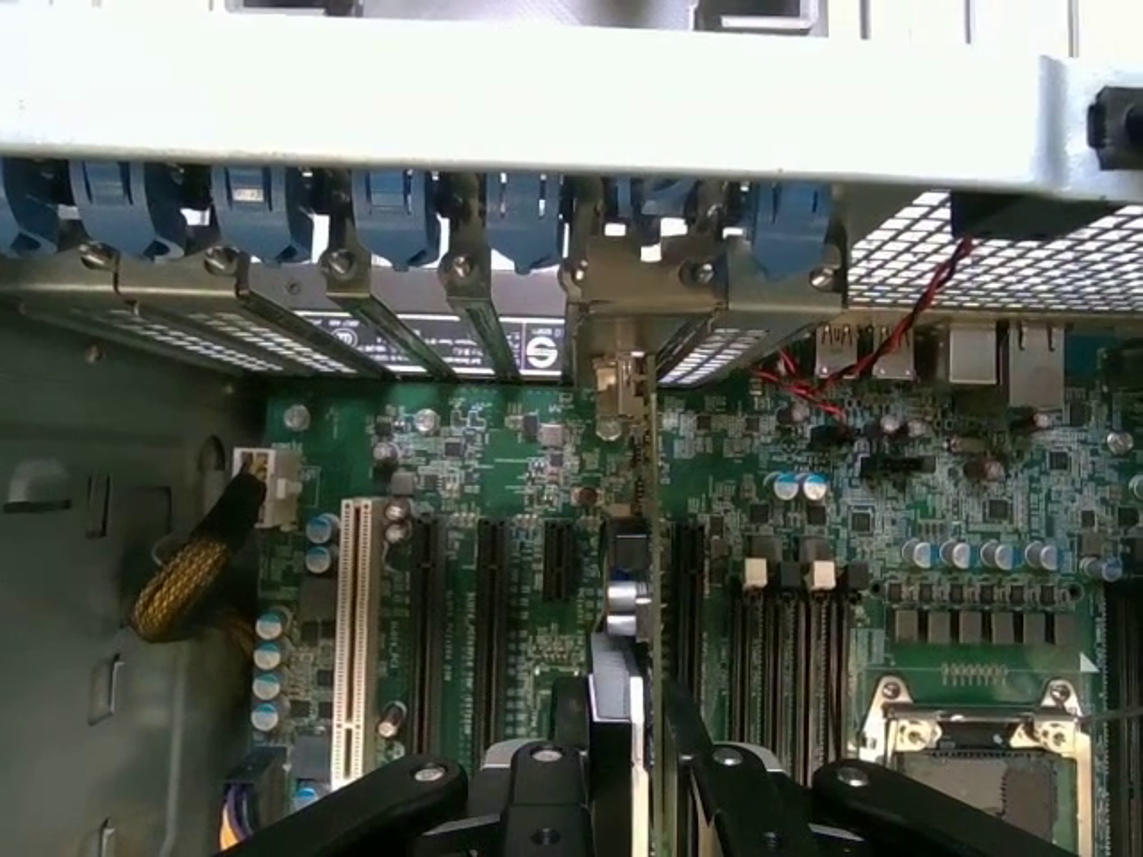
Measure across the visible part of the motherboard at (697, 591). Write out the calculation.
True size ~ 27.2 cm
Opposite edges: (263, 564), (1102, 617)
Size in the image = sqrt((1102 - 263)**2 + (617 - 564)**2) = 841 px
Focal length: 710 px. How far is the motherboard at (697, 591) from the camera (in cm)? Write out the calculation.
Depth = focal length * true size / size in the image = 710 * 27.2 / 841 = 23.0 cm
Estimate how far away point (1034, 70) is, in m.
0.079
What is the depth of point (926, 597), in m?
0.225
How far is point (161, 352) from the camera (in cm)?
17.1
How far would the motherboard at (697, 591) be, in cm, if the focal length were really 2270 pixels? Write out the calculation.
Depth = focal length * true size / size in the image = 2270 * 27.2 / 841 = 73.4 cm
